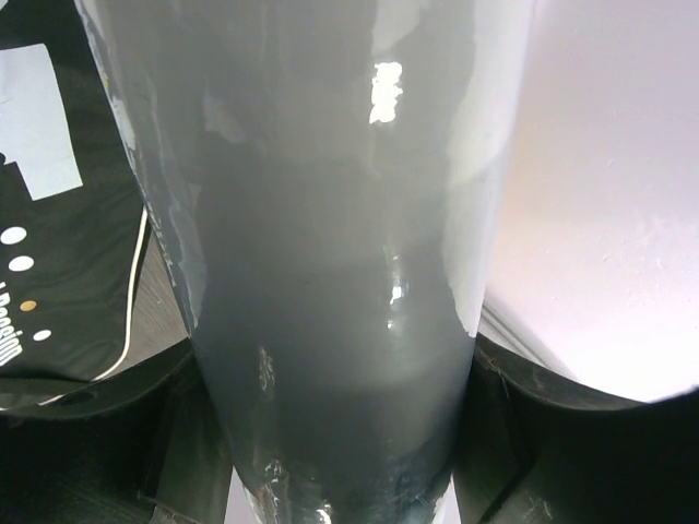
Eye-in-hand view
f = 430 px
From the camera's viewpoint, the closer of the point at (x=543, y=161) and the point at (x=287, y=235) is the point at (x=287, y=235).
From the camera's viewpoint, the farther of the point at (x=612, y=39) and the point at (x=341, y=399) is the point at (x=612, y=39).
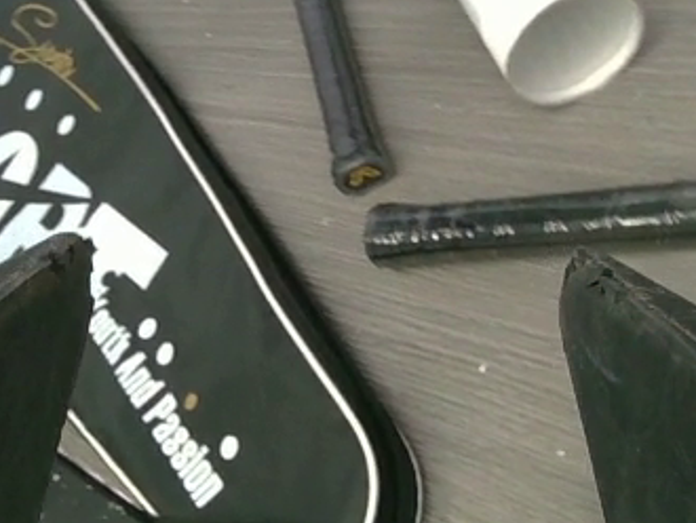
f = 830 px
From the camera's viewpoint, the closer of the point at (x=517, y=304) and the point at (x=36, y=173) is the point at (x=517, y=304).
From the camera's viewpoint, the farther of the point at (x=55, y=481) and the point at (x=260, y=412) is the point at (x=55, y=481).
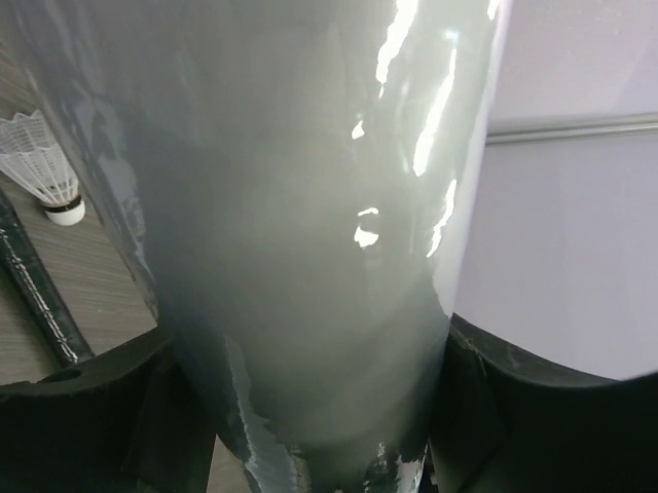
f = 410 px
From the camera's viewpoint, the closer of the point at (x=573, y=178) and the point at (x=10, y=265) is the point at (x=10, y=265).
From the camera's viewpoint, the farther of the point at (x=609, y=245) and the point at (x=488, y=466) is the point at (x=609, y=245).
